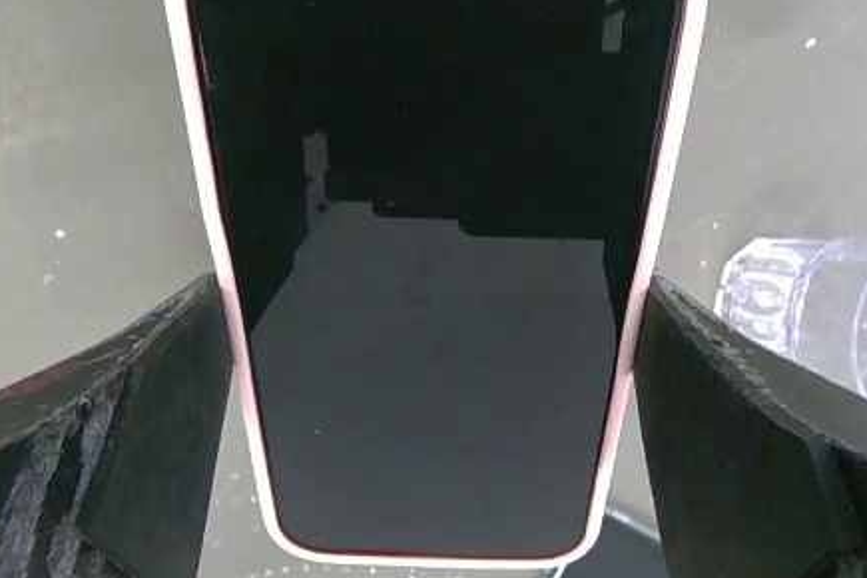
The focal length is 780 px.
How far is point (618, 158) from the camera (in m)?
0.121
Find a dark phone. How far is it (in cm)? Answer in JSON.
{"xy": [433, 96], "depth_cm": 11.6}
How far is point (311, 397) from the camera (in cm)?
15.0
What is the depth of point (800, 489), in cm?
7.7
